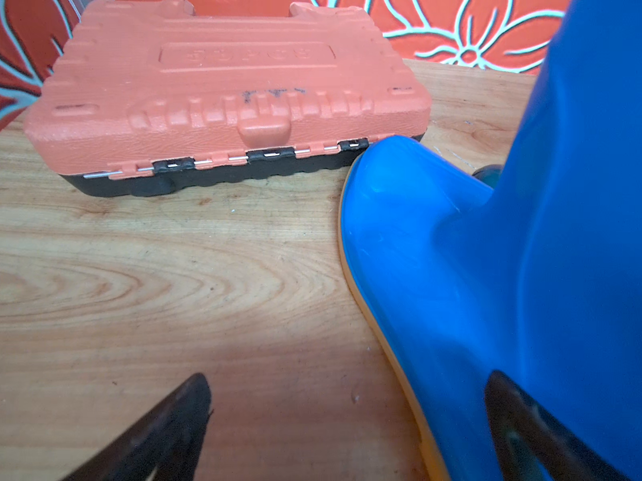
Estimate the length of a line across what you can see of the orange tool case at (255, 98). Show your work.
Actual span ~ 27.1 cm
Endpoints: (39, 98), (430, 98)
Span in the image = 430 - 39 = 391 px
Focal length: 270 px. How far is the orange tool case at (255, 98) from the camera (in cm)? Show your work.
Distance from the camera = focal length * actual span / span in the image = 270 * 27.1 / 391 = 18.7 cm
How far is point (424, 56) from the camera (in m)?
0.427
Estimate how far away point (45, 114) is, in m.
0.163
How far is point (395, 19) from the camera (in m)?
0.389
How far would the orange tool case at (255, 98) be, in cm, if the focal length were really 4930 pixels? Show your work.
Distance from the camera = focal length * actual span / span in the image = 4930 * 27.1 / 391 = 341.7 cm
